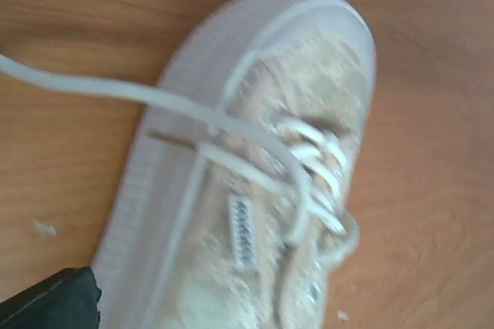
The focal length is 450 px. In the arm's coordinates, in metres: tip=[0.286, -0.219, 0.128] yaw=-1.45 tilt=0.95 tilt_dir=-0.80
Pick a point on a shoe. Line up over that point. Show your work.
Shoe: at (230, 230)
Spot straight below the gripper: (82, 239)
Error right in the picture ≈ 0.027 m
Error up in the picture ≈ 0.007 m
Picture right, in the arm's axes = (cos(yaw), sin(yaw)) = (cos(-1.45), sin(-1.45)) = (0.121, -0.993)
Picture up, in the arm's axes = (-sin(yaw), cos(yaw)) = (0.993, 0.121)
Move = error right · picture right + error up · picture up = 0.027 · (0.121, -0.993) + 0.007 · (0.993, 0.121) = (0.010, -0.026) m
New position = tip + move = (0.286, -0.219) + (0.010, -0.026) = (0.296, -0.245) m
Length of the move = √(0.010² + (-0.026)²) = 0.028 m
Already lined up (within 0.02 m)? 0.028 ≥ 0.02, so no
